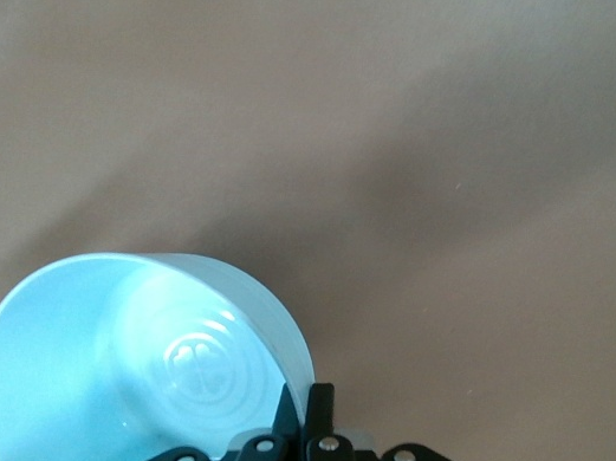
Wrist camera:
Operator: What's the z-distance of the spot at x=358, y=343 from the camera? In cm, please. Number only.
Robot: 34.2
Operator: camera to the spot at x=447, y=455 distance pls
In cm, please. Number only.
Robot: 33.7
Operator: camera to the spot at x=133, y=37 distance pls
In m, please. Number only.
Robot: 0.326
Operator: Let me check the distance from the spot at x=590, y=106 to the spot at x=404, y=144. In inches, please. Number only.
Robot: 4.8
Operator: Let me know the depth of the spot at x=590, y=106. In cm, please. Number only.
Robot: 28.7
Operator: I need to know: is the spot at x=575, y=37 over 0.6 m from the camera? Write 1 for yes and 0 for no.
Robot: 0
